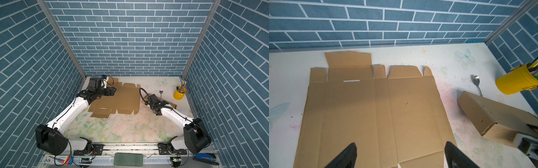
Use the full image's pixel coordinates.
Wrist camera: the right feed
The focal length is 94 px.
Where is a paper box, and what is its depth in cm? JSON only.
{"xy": [382, 108], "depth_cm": 32.9}
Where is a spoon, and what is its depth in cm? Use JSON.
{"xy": [477, 82], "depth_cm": 45.7}
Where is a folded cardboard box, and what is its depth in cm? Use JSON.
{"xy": [484, 110], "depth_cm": 27.4}
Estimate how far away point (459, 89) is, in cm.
42.8
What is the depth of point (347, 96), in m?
0.32
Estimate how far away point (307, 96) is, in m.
0.30
